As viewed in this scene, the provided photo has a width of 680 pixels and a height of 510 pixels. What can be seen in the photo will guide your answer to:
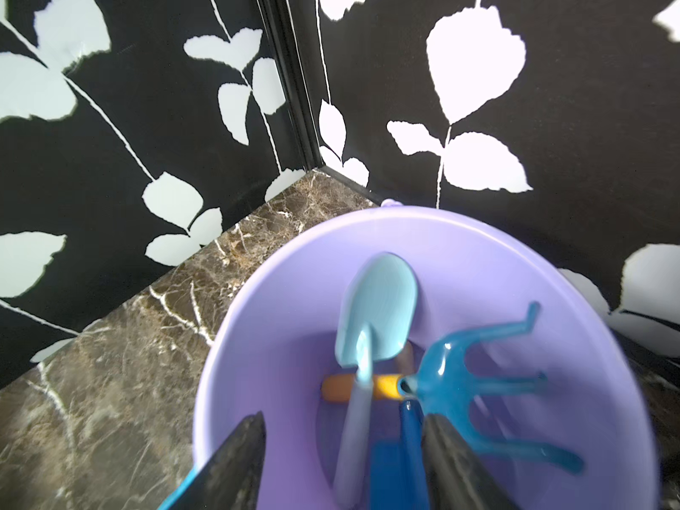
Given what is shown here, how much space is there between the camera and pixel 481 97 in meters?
0.294

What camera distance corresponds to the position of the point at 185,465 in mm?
291

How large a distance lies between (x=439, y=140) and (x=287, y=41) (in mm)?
288

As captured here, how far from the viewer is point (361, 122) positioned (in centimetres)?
44.6

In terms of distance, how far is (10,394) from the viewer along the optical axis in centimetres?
37.3

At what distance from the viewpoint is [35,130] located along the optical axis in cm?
33.2

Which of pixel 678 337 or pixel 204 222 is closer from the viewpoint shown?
pixel 678 337

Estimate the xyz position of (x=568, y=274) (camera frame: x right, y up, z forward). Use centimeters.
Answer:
(26.7, -2.1, 33.2)

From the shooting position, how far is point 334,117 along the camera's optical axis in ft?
1.609

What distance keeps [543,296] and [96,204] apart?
523 millimetres

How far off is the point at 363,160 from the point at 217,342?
0.402m

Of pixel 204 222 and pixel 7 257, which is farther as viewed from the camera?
pixel 204 222

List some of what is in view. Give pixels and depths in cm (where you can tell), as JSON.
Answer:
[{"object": "blue three-pronged fork", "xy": [466, 387]}, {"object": "pale-blue scoop", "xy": [376, 309], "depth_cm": 23.6}]

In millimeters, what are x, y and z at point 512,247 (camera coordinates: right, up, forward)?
(105, 4, 173)

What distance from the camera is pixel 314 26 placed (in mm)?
410

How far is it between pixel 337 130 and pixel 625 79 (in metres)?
0.373

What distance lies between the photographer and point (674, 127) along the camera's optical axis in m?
0.207
